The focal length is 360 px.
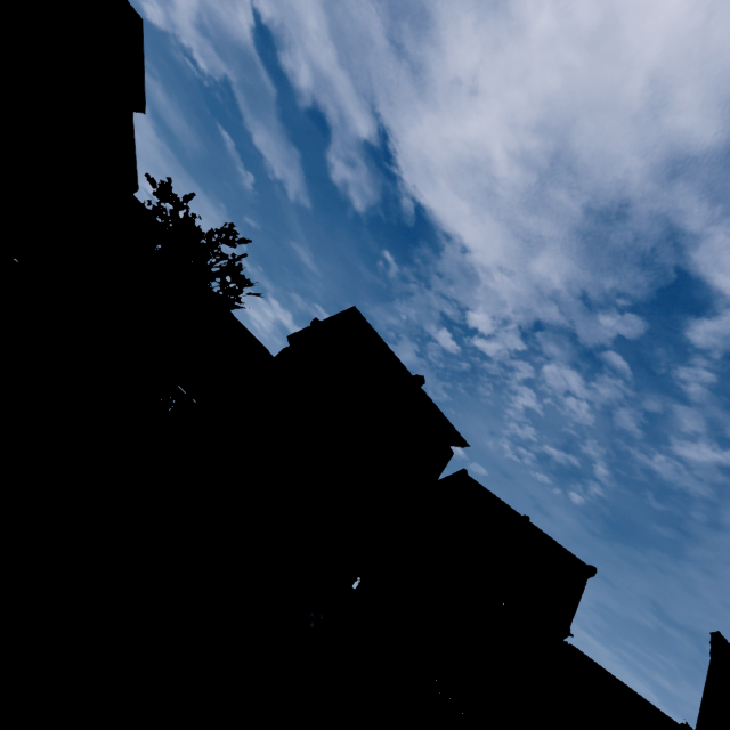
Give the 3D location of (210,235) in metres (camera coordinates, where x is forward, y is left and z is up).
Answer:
(10.36, 4.39, 3.67)

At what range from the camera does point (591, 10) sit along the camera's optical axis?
7762cm

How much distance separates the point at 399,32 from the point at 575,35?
38352 mm

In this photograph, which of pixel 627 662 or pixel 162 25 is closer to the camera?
pixel 162 25

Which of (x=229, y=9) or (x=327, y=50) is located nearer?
(x=229, y=9)

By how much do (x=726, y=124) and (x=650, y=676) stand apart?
120 meters

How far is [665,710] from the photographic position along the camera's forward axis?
7462 cm

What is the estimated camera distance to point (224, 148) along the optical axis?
79812 mm

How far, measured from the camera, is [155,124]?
7388 cm

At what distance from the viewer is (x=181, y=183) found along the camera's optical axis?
257 ft

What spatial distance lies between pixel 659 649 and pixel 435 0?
14742 cm

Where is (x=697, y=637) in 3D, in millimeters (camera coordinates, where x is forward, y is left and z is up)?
(77938, -70996, -58088)

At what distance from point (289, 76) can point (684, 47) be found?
84.3 m

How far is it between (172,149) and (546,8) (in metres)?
85.4

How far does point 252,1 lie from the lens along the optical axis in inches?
2867

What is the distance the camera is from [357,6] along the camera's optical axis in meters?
76.8

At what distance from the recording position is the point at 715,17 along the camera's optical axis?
7431cm

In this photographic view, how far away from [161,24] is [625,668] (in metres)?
161

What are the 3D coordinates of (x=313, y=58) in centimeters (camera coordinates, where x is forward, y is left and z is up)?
(7906, 1124, 6634)

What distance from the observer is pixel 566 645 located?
22125 mm
